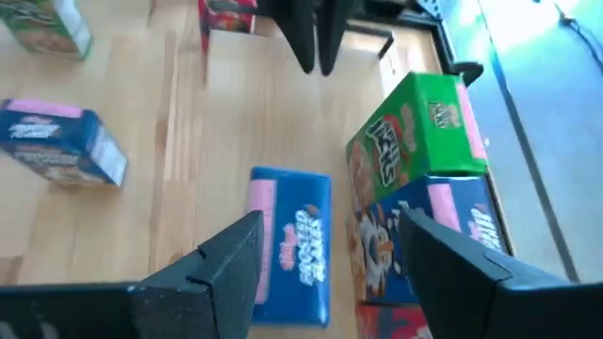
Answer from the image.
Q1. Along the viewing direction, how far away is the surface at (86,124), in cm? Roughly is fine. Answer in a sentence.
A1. The estimated depth of the surface at (86,124) from the camera is 28 centimeters.

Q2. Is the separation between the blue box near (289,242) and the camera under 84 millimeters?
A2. nope

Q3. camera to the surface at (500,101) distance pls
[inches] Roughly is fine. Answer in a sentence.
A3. Seen from the camera, the surface at (500,101) lies at a depth of 79 inches.

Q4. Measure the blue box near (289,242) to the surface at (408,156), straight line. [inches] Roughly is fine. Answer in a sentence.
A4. The distance from the blue box near (289,242) to the surface at (408,156) is 4 inches.

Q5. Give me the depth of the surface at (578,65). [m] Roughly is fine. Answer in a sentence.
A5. In this image, the depth of the surface at (578,65) is roughly 2.38 meters.

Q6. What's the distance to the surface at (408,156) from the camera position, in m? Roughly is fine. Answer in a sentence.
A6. The camera sees the surface at (408,156) at a depth of 0.21 meters.

